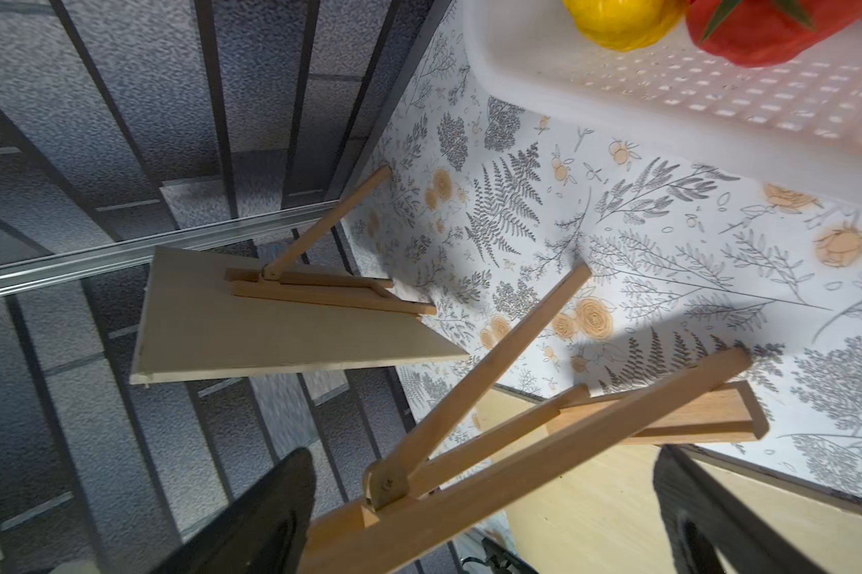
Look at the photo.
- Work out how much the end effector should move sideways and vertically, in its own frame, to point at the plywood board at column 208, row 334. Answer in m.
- 0.238 meters left, 0.091 meters down
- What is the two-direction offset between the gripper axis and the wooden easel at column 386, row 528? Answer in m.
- 0.040 meters left, 0.064 meters down
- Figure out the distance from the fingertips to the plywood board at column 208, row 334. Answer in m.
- 0.311 meters
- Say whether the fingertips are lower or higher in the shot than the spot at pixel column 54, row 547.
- higher
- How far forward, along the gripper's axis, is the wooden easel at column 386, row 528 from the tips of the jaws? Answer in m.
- 0.019 meters
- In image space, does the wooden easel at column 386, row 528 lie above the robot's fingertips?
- no
